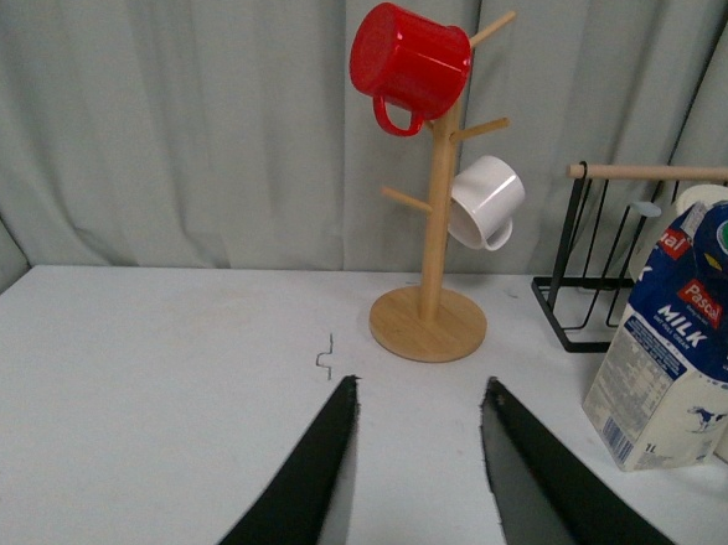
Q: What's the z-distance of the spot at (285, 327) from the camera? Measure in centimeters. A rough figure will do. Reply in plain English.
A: The spot at (285, 327) lies at roughly 54 centimeters from the camera.
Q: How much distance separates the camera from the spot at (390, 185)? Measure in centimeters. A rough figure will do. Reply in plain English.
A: The estimated depth of the spot at (390, 185) from the camera is 55 centimeters.
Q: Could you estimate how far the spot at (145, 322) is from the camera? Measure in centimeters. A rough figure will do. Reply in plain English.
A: The depth of the spot at (145, 322) is 55 centimeters.
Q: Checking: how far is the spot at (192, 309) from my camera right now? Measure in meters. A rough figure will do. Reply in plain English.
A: The distance between the lens and the spot at (192, 309) is 0.57 meters.
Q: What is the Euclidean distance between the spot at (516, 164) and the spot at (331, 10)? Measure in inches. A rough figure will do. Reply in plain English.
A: Between the spot at (516, 164) and the spot at (331, 10), the distance is 10 inches.
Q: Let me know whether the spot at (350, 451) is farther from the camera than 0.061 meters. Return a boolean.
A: True
